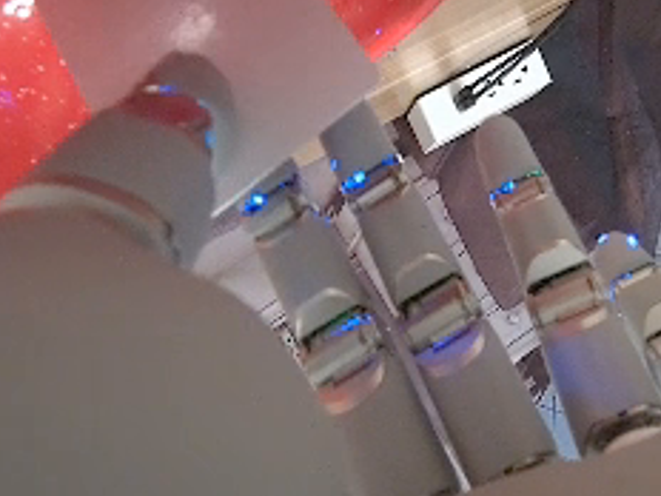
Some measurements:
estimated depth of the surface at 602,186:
72.4 centimeters.
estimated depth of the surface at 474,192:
71.4 centimeters.
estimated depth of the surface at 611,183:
72.4 centimeters.
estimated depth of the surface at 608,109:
73.0 centimeters.
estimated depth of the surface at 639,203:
72.1 centimeters.
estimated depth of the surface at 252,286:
70.6 centimeters.
